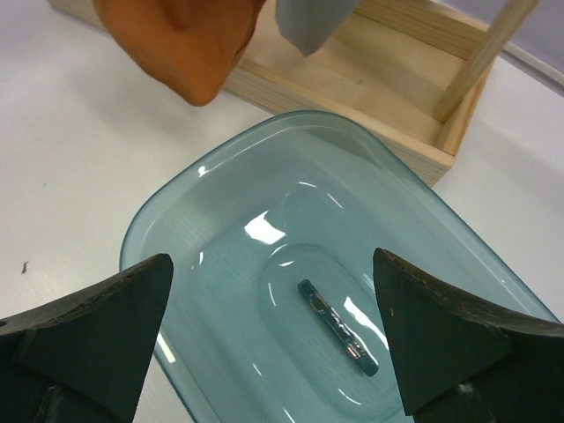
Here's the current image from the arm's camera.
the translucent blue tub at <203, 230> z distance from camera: 0.343 m.
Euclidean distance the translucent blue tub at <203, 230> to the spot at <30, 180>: 0.206 m.
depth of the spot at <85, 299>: 0.093 m.
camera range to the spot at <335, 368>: 0.319 m.
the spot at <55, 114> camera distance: 0.411 m.
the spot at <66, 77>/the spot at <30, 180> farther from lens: The spot at <66, 77>.
